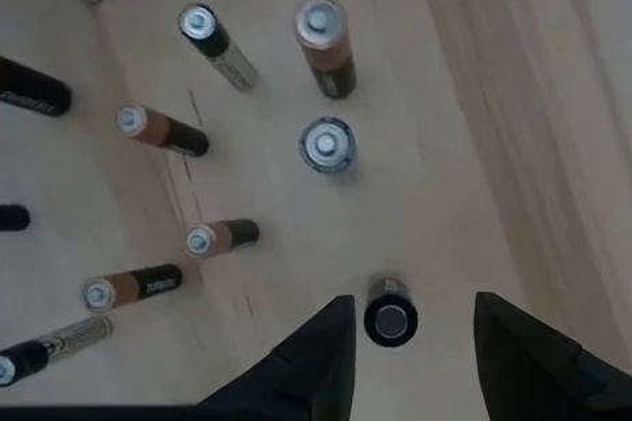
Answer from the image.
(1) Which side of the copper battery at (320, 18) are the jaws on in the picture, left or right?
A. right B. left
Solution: A
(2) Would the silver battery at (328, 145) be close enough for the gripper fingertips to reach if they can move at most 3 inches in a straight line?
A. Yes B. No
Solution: A
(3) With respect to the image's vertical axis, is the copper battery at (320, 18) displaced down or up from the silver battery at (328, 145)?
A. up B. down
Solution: A
